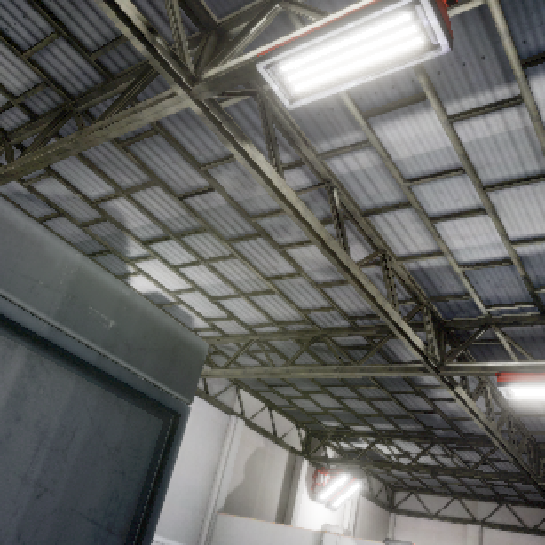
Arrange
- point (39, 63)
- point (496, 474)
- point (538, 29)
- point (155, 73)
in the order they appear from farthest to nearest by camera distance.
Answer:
point (496, 474) → point (39, 63) → point (155, 73) → point (538, 29)

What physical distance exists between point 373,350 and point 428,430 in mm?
6946

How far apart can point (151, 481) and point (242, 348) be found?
1200 cm

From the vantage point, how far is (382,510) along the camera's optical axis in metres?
25.0

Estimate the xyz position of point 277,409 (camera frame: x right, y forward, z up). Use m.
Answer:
(0.12, 19.65, -4.76)

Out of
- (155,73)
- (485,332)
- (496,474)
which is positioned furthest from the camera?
(496,474)

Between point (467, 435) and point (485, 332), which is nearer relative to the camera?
point (485, 332)

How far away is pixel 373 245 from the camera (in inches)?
385

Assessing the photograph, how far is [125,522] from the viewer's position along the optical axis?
242 centimetres

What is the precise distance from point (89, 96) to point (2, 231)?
6.65 m

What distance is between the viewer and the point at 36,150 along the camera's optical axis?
27.7 feet

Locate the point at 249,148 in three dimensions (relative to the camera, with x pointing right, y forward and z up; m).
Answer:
(-0.31, 7.00, 1.52)

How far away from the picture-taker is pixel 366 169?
8.46m

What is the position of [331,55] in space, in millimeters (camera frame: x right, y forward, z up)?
(497, 5087, 1901)

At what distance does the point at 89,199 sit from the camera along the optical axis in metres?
10.7

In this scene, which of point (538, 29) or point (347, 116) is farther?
point (347, 116)

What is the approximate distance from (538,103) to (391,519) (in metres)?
22.6

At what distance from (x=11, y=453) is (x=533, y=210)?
8119mm

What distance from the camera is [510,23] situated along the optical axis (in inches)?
241

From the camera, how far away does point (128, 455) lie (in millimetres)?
2485

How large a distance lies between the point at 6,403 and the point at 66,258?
61cm

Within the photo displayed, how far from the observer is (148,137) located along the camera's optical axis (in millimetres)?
8729

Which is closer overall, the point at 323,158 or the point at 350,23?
the point at 350,23
